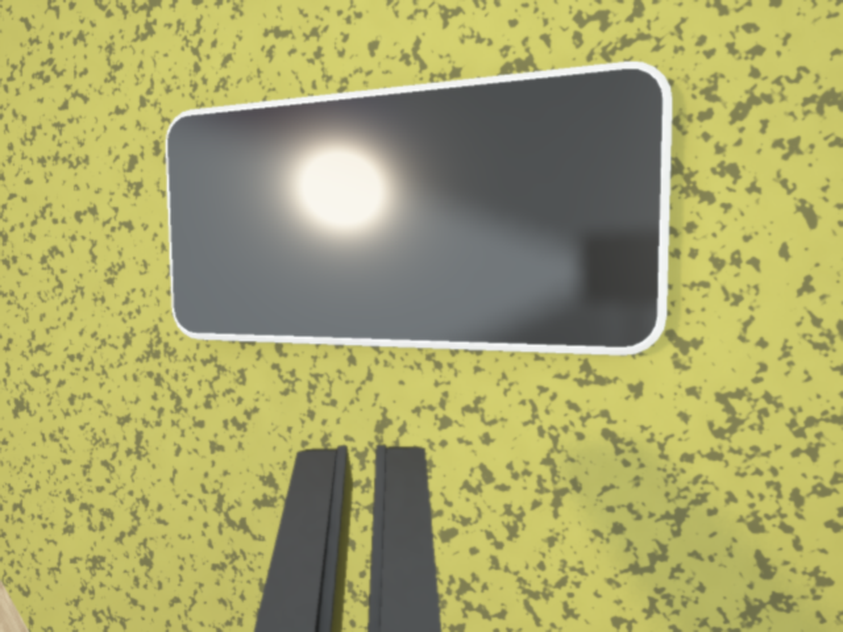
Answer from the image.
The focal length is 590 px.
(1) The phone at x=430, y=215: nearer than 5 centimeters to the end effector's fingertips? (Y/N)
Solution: N
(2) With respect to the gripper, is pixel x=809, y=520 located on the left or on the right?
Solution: right
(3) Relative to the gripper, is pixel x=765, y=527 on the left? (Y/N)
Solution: N
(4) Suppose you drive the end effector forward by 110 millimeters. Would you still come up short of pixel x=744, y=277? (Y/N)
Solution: N
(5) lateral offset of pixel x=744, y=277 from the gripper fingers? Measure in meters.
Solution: right 0.089 meters
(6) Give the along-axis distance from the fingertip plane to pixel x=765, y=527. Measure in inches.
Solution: about 0.5 inches
